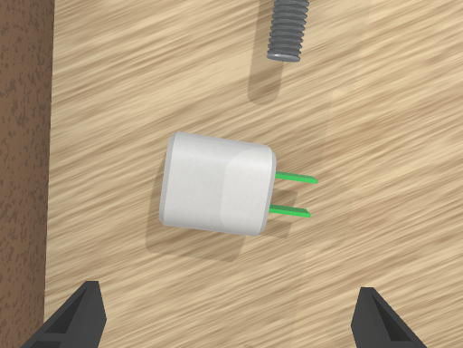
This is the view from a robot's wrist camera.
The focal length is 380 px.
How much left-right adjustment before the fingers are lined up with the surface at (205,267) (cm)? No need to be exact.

left: 1 centimeter

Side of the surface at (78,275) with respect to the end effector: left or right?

left

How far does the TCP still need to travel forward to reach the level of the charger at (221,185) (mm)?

~39 millimeters

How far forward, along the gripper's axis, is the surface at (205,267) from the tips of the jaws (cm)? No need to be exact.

~5 centimeters

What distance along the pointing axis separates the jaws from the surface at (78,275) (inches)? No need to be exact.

~2 inches

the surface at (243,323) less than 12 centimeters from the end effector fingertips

yes

